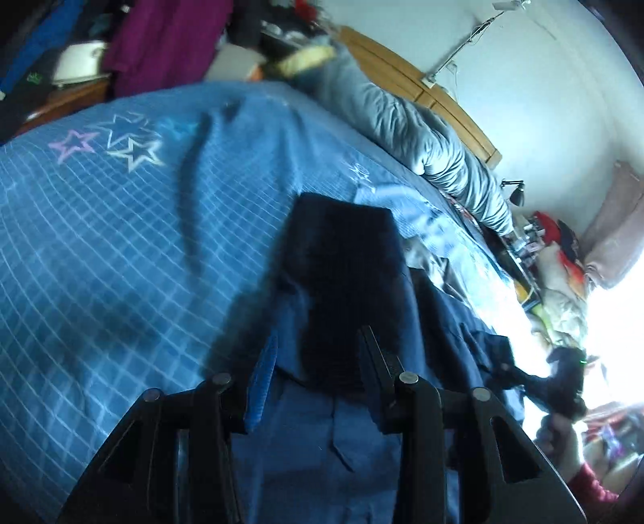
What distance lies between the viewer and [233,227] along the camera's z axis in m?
0.196

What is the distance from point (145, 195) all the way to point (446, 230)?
727 millimetres

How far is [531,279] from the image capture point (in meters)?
1.216

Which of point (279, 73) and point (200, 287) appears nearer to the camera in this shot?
point (200, 287)

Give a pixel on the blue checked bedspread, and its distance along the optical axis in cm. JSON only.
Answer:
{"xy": [121, 226], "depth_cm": 13.3}

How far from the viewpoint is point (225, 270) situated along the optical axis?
168mm

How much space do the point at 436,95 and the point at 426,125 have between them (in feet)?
2.052

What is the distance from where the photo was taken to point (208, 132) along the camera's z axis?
262mm

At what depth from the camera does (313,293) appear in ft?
0.631

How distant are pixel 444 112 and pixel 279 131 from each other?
1.496 meters

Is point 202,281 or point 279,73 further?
point 279,73

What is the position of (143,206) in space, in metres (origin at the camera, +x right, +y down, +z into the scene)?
(-0.139, -0.048, 0.153)

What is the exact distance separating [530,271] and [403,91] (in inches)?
61.58

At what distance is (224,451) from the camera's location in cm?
4.8

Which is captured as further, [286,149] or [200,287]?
[286,149]

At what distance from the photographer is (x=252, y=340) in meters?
0.150

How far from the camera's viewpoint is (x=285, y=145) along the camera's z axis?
0.367 metres

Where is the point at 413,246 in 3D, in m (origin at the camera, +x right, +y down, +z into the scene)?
(0.150, -0.036, 0.381)
